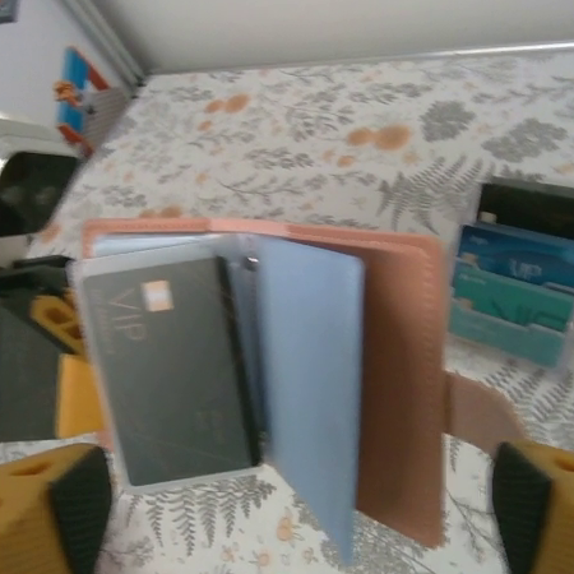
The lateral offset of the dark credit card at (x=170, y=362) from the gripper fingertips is 1.9 inches to the left.
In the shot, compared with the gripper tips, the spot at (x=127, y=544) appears lower.
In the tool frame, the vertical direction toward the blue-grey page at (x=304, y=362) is down.
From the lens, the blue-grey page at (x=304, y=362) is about 6.5 inches away.
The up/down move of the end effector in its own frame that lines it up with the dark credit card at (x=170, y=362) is 1.4 inches down.
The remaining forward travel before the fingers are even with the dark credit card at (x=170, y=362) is 3.3 inches.
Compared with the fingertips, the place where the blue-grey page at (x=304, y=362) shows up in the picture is higher.
